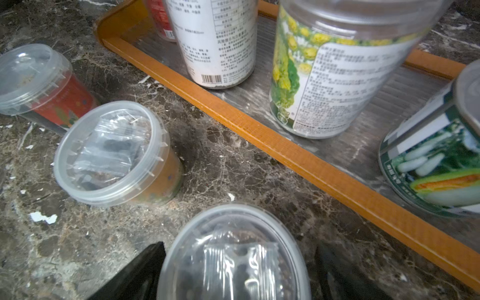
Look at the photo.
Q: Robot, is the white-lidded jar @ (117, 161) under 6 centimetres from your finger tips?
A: No
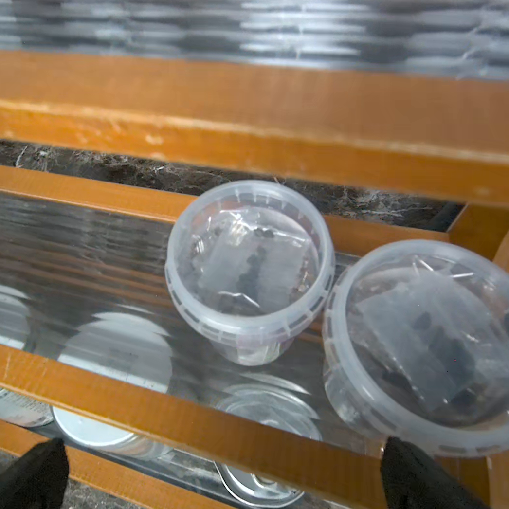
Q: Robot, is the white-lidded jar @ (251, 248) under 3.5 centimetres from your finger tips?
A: No
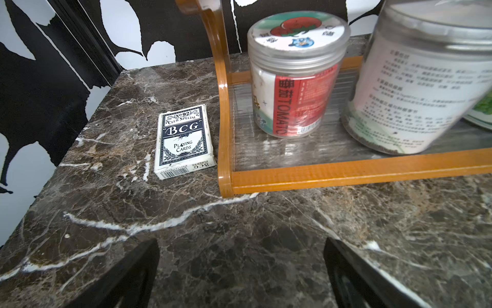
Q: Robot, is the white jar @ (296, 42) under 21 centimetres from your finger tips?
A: Yes
